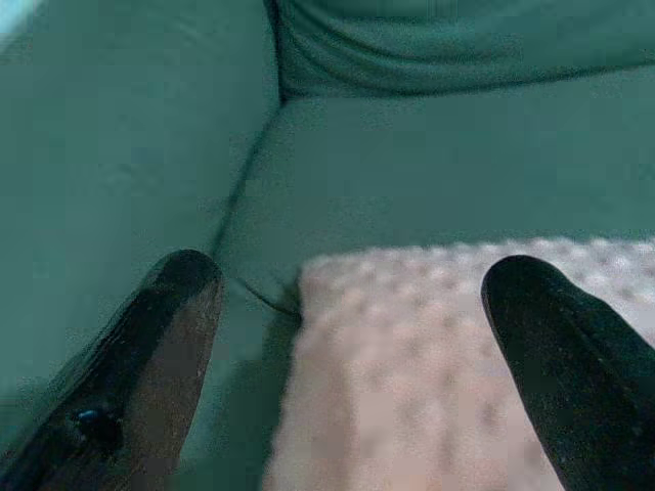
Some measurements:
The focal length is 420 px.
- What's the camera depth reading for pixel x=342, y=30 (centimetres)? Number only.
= 41.3
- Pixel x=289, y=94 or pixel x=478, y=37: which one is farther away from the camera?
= pixel x=289, y=94
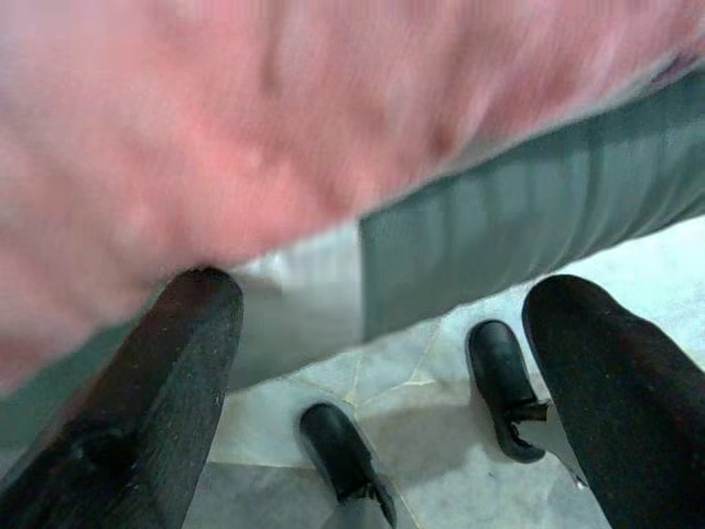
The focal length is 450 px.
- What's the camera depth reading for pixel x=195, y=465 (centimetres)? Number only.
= 7.7
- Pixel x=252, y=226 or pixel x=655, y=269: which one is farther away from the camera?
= pixel x=655, y=269
